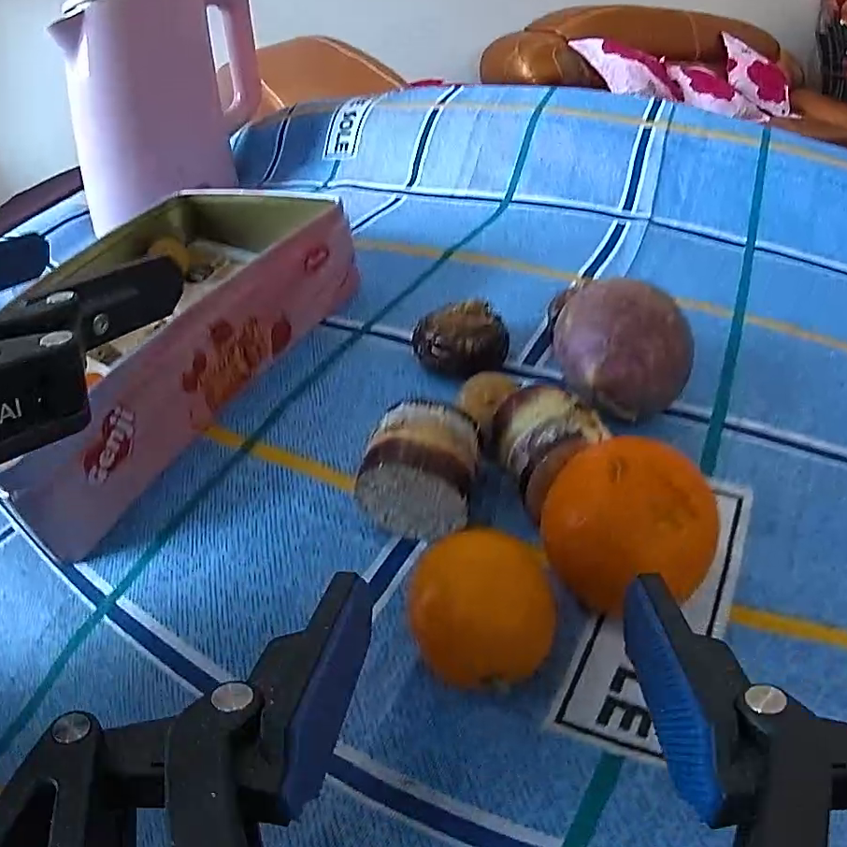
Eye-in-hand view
Operator: Any idea how wide the small orange @ <481, 605> is?
Robot: My estimate is 35 millimetres.
Operator: Not the pixel distance, the real one: how far is the big orange @ <628, 517> from the tabletop @ <813, 242>?
Robot: About 262 millimetres.
Operator: What depth would a depth sensor at the camera report for the big orange @ <628, 517>?
Robot: Estimated at 130 millimetres.
Operator: What's the depth of the tabletop @ <813, 242> in this frame?
Robot: Close to 289 millimetres.
Operator: I'd like the distance from the camera to the small orange @ <481, 605>.
Robot: Looks like 122 millimetres.
